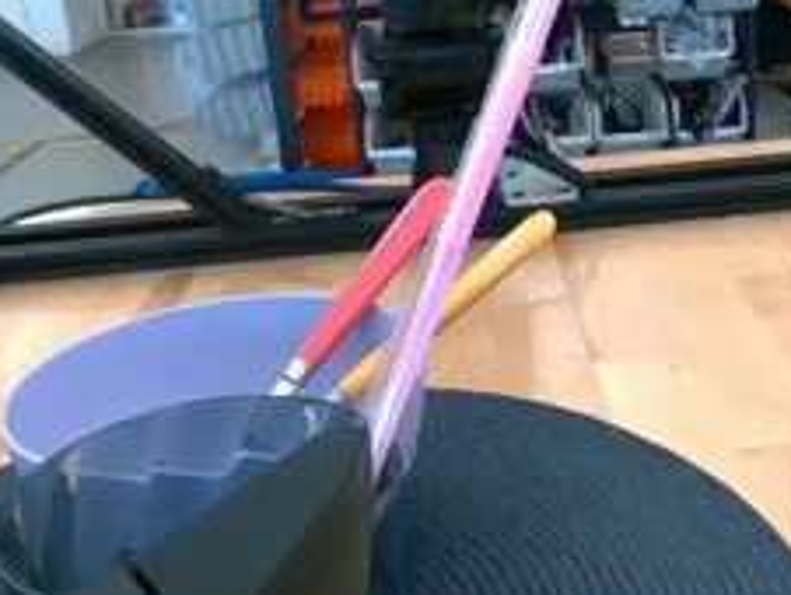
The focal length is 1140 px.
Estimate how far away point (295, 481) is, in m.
0.090
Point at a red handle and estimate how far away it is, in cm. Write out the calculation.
Location: (327, 334)
Endpoints: (307, 366), (446, 182)
Size in pixels = √((446 - 307)² + (366 - 182)²) = 231 px
Real size ≈ 9.5 cm
Distance from the camera = focal length · real size / size in pixels = 1140 · 9.5 / 231 = 46.9 cm
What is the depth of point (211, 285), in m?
0.720
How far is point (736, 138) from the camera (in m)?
2.392
